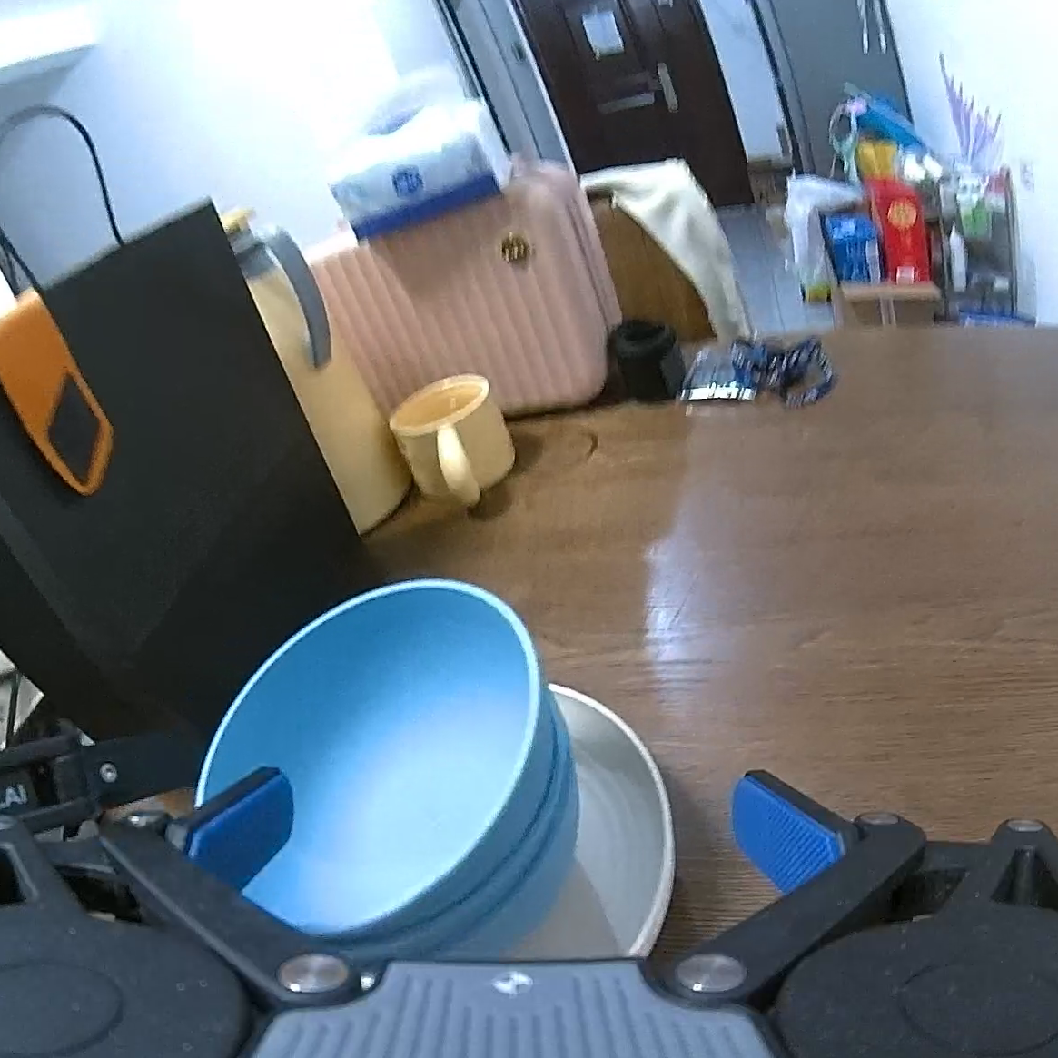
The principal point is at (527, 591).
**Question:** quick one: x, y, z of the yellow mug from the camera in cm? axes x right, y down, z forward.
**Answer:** (-5.6, -15.6, 54.9)

